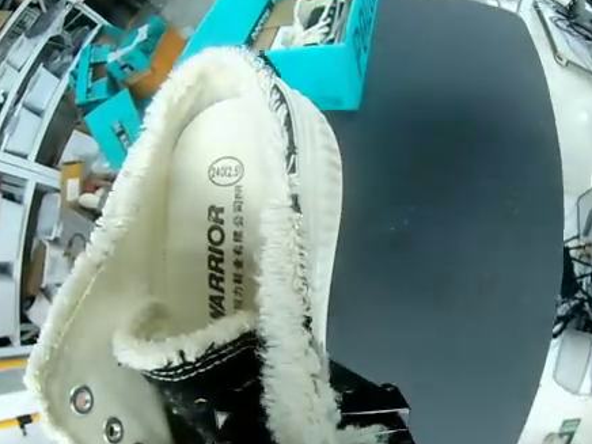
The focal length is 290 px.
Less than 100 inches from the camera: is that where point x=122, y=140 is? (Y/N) Y.
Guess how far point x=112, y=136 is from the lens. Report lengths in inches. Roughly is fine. 49 inches.
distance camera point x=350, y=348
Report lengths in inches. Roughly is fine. Somewhere near 15 inches.
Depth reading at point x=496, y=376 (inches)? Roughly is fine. I'd estimate 12 inches.
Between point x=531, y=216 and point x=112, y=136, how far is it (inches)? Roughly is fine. My estimate is 66 inches.
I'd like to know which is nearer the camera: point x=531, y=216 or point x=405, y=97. Point x=531, y=216 is closest.
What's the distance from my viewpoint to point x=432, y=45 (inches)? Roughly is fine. About 18 inches.
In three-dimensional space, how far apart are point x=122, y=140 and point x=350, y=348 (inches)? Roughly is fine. My estimate is 60 inches.
